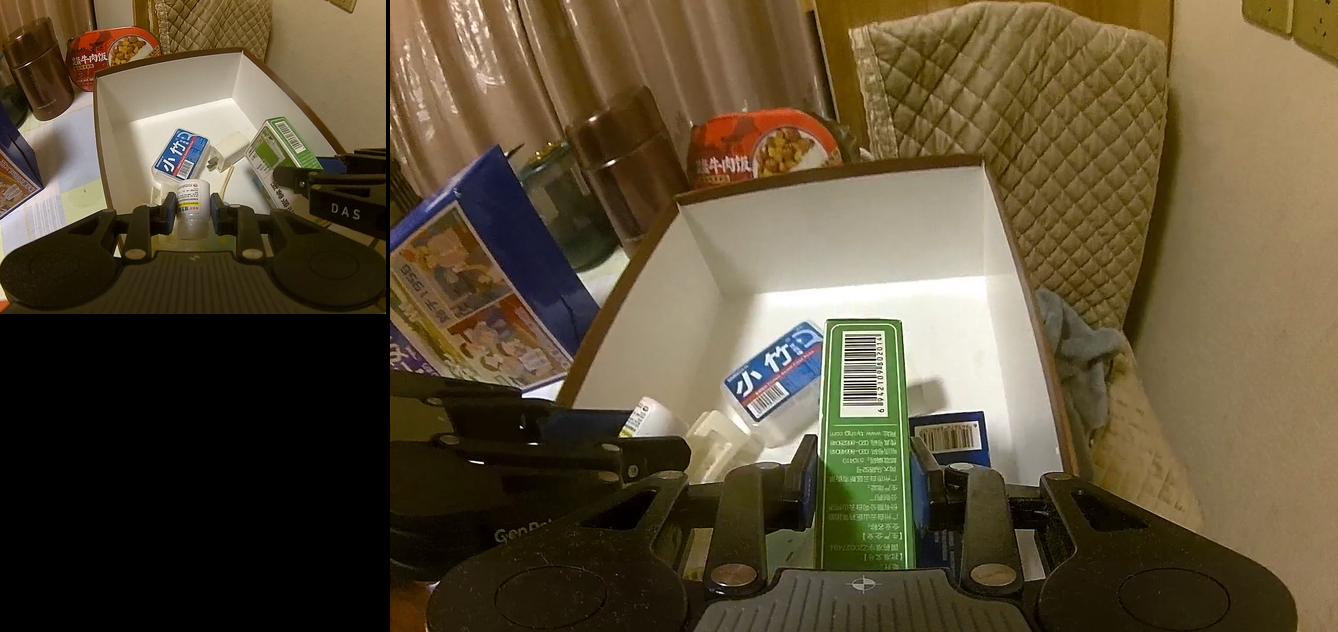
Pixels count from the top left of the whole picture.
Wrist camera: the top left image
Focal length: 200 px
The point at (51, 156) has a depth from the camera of 0.286 m.
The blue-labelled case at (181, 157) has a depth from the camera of 0.265 m.
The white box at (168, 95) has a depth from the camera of 0.318 m.
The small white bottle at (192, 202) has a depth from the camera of 0.139 m.
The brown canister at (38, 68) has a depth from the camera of 0.250 m.
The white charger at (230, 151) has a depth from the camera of 0.266 m.
